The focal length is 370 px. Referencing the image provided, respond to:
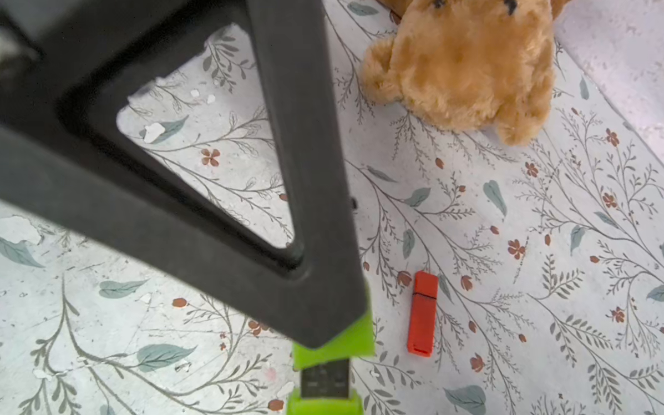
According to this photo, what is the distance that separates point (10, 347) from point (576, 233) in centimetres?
42.8

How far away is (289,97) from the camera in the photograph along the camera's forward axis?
61 mm

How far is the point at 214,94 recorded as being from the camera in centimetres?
28.6

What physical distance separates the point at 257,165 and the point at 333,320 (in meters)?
0.213

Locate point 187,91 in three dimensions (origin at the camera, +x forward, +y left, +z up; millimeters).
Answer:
(279, 107, 78)

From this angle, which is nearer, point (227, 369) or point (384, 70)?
point (227, 369)

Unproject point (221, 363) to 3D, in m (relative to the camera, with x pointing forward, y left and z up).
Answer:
(0.218, 0.068, -0.089)

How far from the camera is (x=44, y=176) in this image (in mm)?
53

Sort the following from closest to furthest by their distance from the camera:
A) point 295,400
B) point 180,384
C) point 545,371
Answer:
point 295,400
point 180,384
point 545,371

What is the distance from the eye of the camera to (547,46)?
0.915 ft

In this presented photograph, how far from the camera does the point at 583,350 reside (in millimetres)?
300

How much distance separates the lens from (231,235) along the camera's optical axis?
0.068m

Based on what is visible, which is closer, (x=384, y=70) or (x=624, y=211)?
(x=384, y=70)

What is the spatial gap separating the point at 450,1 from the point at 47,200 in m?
0.281

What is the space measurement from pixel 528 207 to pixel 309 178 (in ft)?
1.075

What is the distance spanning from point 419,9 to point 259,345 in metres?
0.251

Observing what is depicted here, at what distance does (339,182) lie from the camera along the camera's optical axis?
6.6 cm

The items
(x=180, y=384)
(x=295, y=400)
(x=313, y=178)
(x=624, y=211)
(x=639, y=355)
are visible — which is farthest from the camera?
(x=624, y=211)

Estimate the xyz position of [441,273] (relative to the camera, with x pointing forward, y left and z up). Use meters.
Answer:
(0.286, -0.084, -0.049)

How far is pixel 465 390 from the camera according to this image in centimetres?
25.6

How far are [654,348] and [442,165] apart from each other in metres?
0.240

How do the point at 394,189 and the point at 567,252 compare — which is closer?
the point at 394,189

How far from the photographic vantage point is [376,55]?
0.319 m
